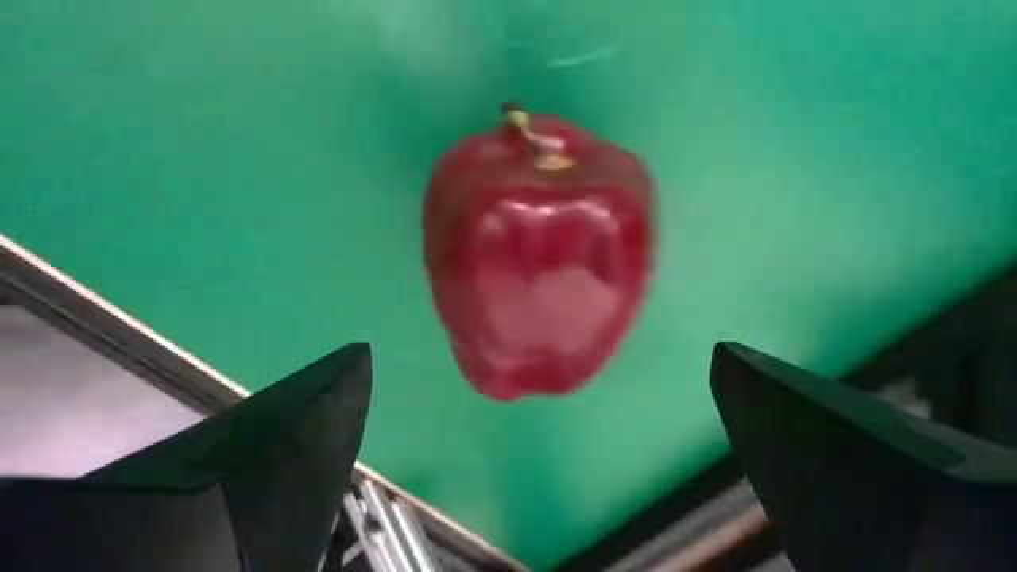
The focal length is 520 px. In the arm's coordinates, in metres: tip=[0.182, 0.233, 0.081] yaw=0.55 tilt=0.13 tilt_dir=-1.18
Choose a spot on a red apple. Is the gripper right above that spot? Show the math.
Red apple: pixel (541, 253)
Spot straight below the gripper: (547, 296)
Offset right in the image ≈ -0.002 m
Offset up in the image ≈ 0.013 m
Image right, in the arm's axes = (cos(yaw), sin(yaw)) = (cos(0.55), sin(0.55)) = (0.853, 0.523)
Image up, in the arm's axes = (-sin(yaw), cos(yaw)) = (-0.523, 0.853)
Move = offset right × image right + offset up × image up = -0.002 × (0.853, 0.523) + 0.013 × (-0.523, 0.853) = (-0.009, 0.010) m
Goal = tip + move = (0.182, 0.233) + (-0.009, 0.010) = (0.173, 0.243) m
Length of the move = √((-0.009)² + 0.010²) = 0.013 m
Lined up (within 0.02 m)? 0.013 < 0.02, so yes
